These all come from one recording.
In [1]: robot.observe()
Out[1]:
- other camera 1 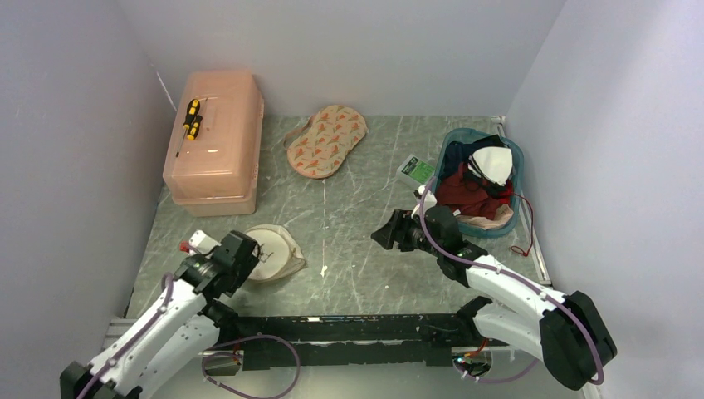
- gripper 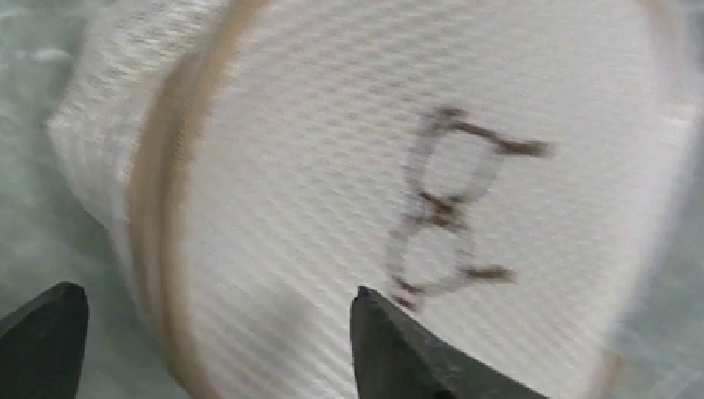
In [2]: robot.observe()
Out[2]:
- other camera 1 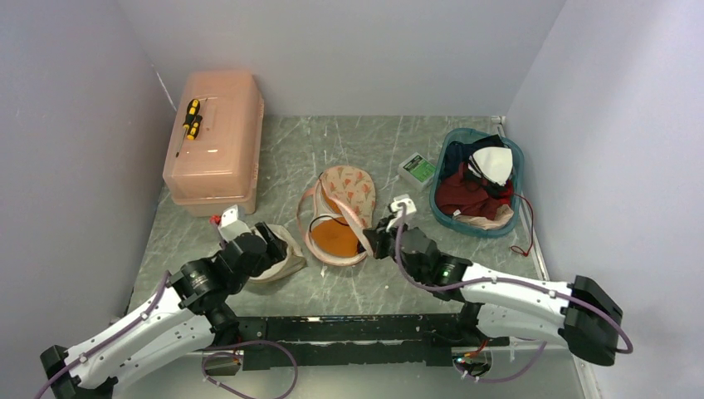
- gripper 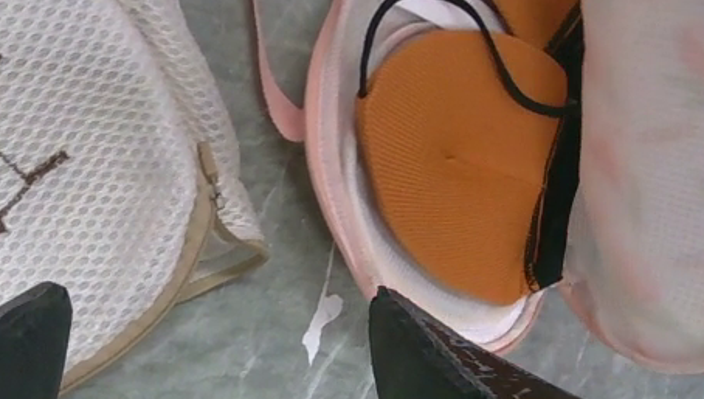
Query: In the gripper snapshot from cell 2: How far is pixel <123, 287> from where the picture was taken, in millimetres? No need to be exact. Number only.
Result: 210
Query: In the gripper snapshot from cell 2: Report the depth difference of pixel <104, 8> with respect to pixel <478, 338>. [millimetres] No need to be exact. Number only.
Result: -111
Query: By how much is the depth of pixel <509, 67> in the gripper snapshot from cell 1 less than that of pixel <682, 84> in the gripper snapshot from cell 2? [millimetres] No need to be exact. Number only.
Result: 85
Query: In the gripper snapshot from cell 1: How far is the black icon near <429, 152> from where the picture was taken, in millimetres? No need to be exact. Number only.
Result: 175
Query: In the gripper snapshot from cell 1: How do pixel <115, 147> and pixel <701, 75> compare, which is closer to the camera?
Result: pixel <115, 147>
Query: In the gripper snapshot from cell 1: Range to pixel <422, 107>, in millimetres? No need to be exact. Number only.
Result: 168
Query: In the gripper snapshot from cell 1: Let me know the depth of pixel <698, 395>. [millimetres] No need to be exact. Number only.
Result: 307
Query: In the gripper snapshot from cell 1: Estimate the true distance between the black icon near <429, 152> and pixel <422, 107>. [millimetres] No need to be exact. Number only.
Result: 12
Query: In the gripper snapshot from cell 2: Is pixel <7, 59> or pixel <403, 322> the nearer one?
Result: pixel <403, 322>
